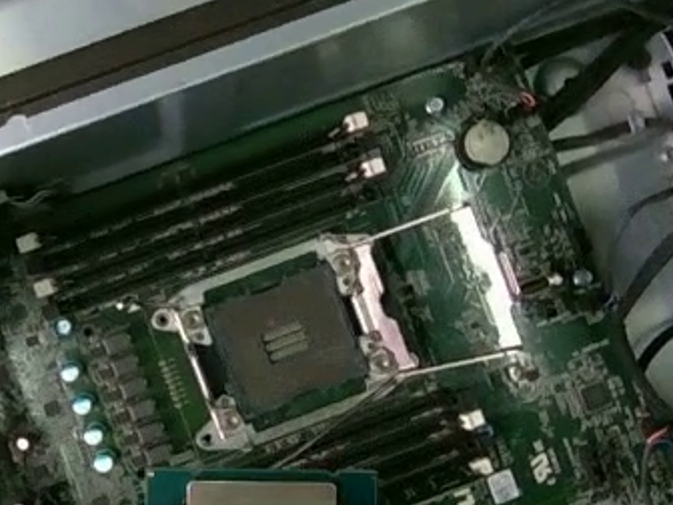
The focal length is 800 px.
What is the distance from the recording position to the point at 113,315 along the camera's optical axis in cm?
33.6

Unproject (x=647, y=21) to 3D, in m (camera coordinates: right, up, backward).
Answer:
(0.138, 0.103, -0.383)

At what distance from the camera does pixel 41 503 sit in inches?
12.59

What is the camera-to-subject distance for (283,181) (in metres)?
0.350

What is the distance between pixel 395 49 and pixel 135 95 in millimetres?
137

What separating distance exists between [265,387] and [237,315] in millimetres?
34

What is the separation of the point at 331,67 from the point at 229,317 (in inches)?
4.52

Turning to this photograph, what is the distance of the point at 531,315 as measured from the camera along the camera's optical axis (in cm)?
36.8

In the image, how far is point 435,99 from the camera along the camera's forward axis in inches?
14.32

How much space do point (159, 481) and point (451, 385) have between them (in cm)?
23.1

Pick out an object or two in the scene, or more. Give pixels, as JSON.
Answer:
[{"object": "cpu cover", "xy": [487, 267]}]

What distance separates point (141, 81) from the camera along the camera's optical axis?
196 millimetres

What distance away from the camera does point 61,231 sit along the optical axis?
0.331 m

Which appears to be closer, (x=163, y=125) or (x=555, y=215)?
(x=163, y=125)

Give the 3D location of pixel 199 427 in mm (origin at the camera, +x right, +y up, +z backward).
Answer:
(-60, -76, -340)

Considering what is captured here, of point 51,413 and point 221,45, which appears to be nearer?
point 221,45

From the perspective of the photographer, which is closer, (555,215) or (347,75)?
(347,75)

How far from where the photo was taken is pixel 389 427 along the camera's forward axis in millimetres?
350
